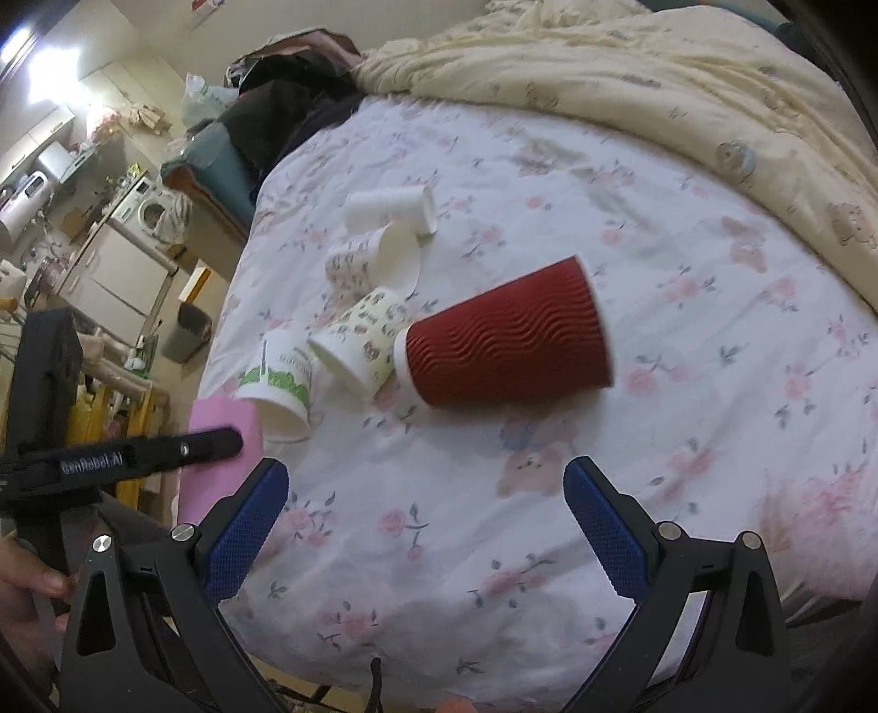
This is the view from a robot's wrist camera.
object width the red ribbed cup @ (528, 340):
6.9 cm.
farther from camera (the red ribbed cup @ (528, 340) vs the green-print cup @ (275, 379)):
The green-print cup.
